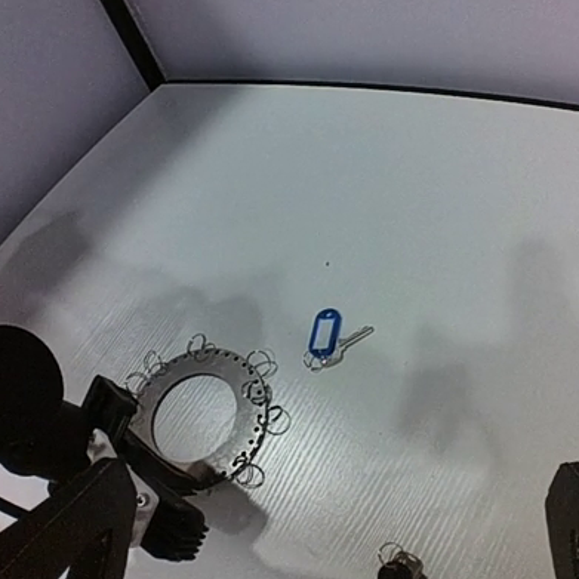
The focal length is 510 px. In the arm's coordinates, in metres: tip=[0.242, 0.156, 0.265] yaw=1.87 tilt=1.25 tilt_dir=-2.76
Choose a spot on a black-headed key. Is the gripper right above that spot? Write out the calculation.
Black-headed key: pixel (396, 572)
Spot straight below the gripper: below the image
Error right in the image: about -0.028 m
Error up in the image: about 0.017 m
Image right, in the arm's axes = (cos(yaw), sin(yaw)) = (cos(1.87), sin(1.87)) = (-0.295, 0.956)
Image up, in the arm's axes = (-sin(yaw), cos(yaw)) = (-0.956, -0.295)
Move = error right * image right + error up * image up = -0.028 * (-0.295, 0.956) + 0.017 * (-0.956, -0.295) = (-0.008, -0.032) m
Target = tip + move = (0.242, 0.156) + (-0.008, -0.032) = (0.234, 0.124) m
Distance to move = sqrt((-0.008)^2 + (-0.032)^2) = 0.033 m
Lined up (within 0.02 m)? 0.033 >= 0.02, so no
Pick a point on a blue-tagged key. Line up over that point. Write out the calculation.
Blue-tagged key: pixel (325, 335)
Spot straight below the gripper: below the image
Error right in the image: about -0.080 m
Error up in the image: about 0.218 m
Image right, in the arm's axes = (cos(yaw), sin(yaw)) = (cos(1.87), sin(1.87)) = (-0.295, 0.956)
Image up, in the arm's axes = (-sin(yaw), cos(yaw)) = (-0.956, -0.295)
Move = error right * image right + error up * image up = -0.080 * (-0.295, 0.956) + 0.218 * (-0.956, -0.295) = (-0.185, -0.141) m
Target = tip + move = (0.242, 0.156) + (-0.185, -0.141) = (0.057, 0.015) m
Distance to move = sqrt((-0.185)^2 + (-0.141)^2) = 0.233 m
Lined up already (within 0.02 m)? 0.233 >= 0.02, so no
